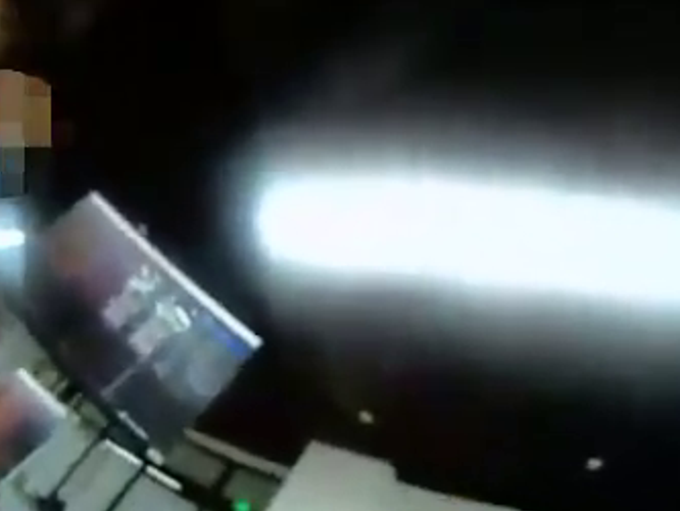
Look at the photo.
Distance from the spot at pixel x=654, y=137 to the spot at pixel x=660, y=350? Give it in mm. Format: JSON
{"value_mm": 1137}
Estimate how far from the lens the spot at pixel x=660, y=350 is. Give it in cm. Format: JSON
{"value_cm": 175.4}
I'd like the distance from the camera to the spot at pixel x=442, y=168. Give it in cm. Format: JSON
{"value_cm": 188.7}
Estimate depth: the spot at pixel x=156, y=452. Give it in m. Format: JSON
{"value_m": 0.693}
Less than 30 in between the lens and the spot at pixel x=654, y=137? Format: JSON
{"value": false}
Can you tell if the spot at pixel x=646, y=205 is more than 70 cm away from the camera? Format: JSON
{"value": true}
